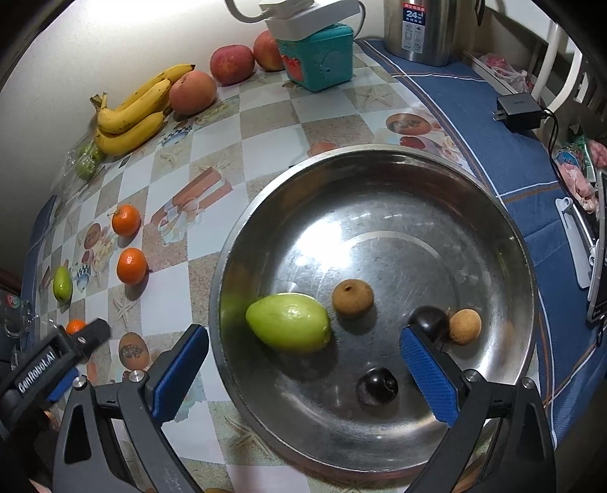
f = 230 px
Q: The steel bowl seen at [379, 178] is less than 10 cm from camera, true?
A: nope
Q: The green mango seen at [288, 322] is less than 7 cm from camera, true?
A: nope
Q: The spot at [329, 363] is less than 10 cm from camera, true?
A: nope
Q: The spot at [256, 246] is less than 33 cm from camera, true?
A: yep
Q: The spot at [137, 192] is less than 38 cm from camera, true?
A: yep
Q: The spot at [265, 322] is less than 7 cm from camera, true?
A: nope
